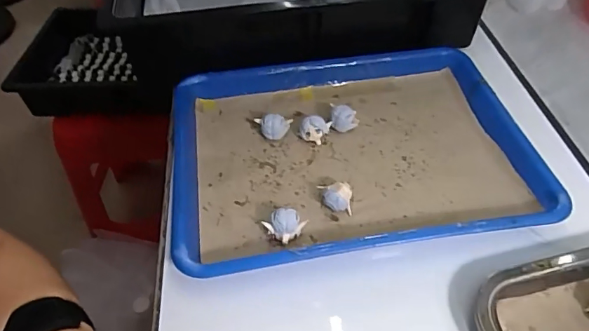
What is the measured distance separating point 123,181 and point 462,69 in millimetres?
1494

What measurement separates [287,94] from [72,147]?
89.8 cm

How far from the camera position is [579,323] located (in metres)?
0.325

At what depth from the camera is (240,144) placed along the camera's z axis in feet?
1.553

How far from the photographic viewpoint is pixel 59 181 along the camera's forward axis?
1.917m

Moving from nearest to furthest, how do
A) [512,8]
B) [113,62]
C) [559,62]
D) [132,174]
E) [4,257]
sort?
[4,257]
[559,62]
[512,8]
[113,62]
[132,174]

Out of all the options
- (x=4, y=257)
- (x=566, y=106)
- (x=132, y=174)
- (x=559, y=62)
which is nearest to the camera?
(x=4, y=257)

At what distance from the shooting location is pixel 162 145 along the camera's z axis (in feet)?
3.715

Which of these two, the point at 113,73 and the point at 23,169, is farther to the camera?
the point at 23,169

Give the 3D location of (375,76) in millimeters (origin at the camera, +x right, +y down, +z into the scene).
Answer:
(99, -109, 549)

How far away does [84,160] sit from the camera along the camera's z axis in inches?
47.67

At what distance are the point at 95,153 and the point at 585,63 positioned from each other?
110.9 cm

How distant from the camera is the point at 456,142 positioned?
451 millimetres

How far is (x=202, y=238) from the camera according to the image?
387 mm

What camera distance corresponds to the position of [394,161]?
43.9cm

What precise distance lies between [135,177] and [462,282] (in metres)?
1.583

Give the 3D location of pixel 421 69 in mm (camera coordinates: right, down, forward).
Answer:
(154, -116, 541)

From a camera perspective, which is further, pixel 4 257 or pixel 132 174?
pixel 132 174

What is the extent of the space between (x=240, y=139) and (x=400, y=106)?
18.4 centimetres

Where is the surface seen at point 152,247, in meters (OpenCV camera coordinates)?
(-0.377, 0.217, 1.192)

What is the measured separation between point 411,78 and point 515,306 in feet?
0.967

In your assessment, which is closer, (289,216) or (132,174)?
(289,216)

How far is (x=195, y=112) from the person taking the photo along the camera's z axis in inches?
20.13
